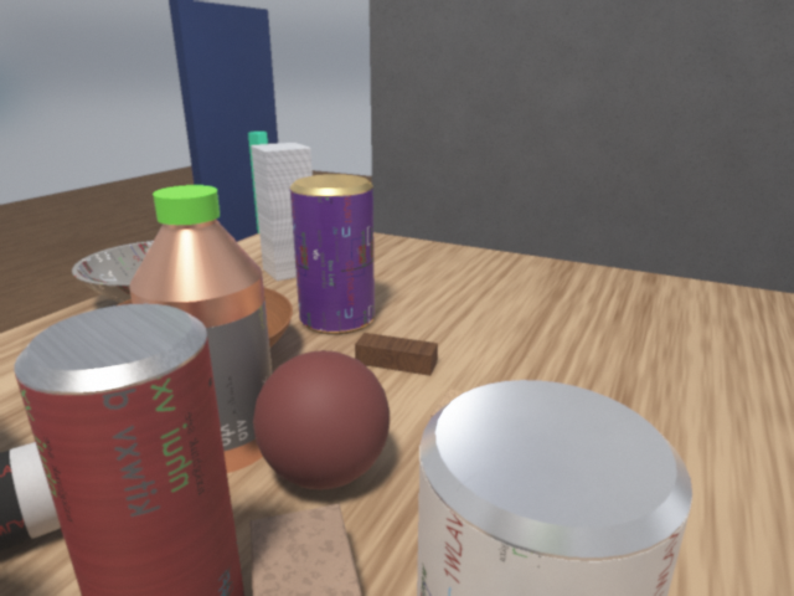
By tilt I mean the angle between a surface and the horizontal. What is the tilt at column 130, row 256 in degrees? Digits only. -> 51
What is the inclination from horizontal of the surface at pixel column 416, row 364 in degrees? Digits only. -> 90
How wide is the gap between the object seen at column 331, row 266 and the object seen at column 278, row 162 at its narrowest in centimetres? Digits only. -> 8.4
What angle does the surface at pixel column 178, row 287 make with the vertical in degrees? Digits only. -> 35
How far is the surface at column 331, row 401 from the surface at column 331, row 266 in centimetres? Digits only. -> 19.1
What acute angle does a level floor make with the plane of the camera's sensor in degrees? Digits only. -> 67
